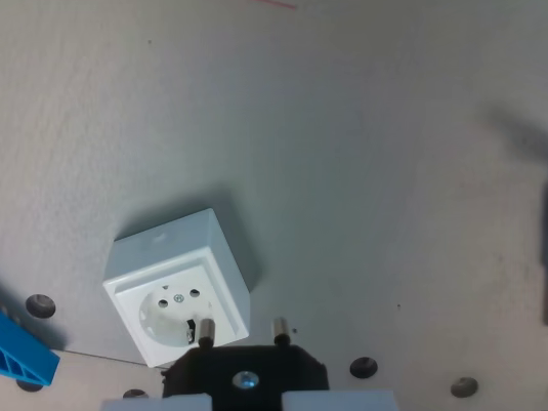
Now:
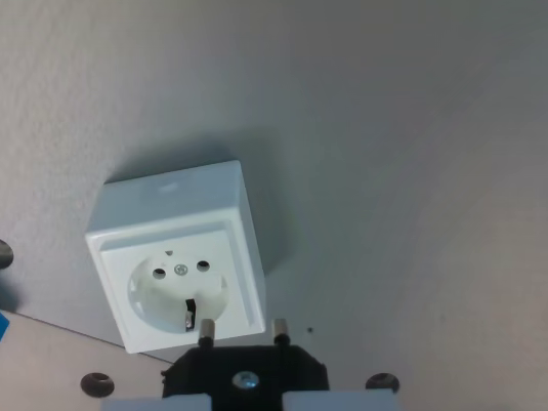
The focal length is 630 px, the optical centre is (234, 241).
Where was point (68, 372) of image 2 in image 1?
[111, 391]
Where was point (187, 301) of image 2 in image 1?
[188, 321]
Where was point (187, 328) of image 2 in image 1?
[189, 342]
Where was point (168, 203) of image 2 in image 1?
[160, 250]
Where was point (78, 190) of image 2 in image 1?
[95, 248]
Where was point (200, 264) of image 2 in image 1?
[192, 292]
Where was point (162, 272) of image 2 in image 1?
[165, 302]
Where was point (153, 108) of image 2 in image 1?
[140, 180]
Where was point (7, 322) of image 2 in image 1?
[58, 358]
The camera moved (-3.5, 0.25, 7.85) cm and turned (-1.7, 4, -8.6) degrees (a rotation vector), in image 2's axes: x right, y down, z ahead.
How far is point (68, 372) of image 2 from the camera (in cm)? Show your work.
Match in image 1: (111, 391)
Lens distortion: small
With the camera's turn undone = (111, 391) rotated by (1.7, -4, 8.6) degrees = (46, 350)
Disparity in x = 46 − 68 = -22 px
Pixels from centre = 46 − 234 = -188 px
Depth = (focal length × move right − pixels from centre × move ahead) ÷ disparity = (630 × (-3.5) − (-188) × 7.85) ÷ (-22) = (-2205 − (-1475.8)) ÷ (-22) = -729.2 ÷ (-22) = 33.1 cm
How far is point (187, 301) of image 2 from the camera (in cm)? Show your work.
Match in image 1: (188, 321)
Lens distortion: small
With the camera's turn undone = (188, 321) rotated by (1.7, -4, 8.6) degrees = (134, 292)
Disparity in x = 134 − 187 = -53 px
Pixels from centre = 134 − 234 = -100 px
Depth = (focal length × move right − pixels from centre × move ahead) ÷ disparity = (630 × (-3.5) − (-100) × 7.85) ÷ (-53) = (-2205 − (-785)) ÷ (-53) = -1420 ÷ (-53) = 26.8 cm
